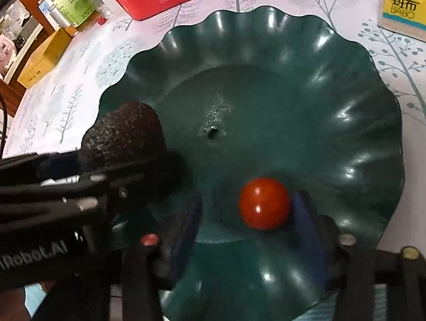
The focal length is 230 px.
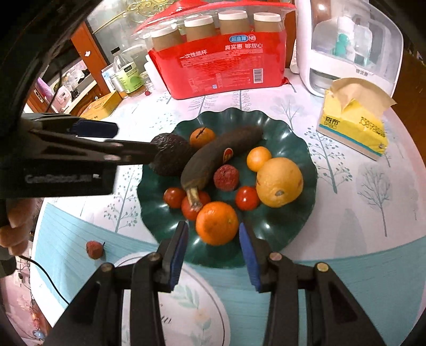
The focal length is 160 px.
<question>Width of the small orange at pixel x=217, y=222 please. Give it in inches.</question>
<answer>~1.7 in</answer>
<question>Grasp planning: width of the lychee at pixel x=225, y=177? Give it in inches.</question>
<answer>~1.2 in</answer>
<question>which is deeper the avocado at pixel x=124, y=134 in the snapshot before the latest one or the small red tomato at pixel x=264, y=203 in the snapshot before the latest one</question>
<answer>The avocado</answer>
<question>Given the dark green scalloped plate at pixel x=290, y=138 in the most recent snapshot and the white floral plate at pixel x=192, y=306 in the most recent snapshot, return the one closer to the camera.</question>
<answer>The white floral plate</answer>
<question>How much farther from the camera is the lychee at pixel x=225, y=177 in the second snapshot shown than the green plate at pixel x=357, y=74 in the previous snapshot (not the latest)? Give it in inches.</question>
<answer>2.2 in</answer>
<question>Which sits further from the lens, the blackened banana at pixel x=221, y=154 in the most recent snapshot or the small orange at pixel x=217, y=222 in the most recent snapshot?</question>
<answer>The blackened banana</answer>
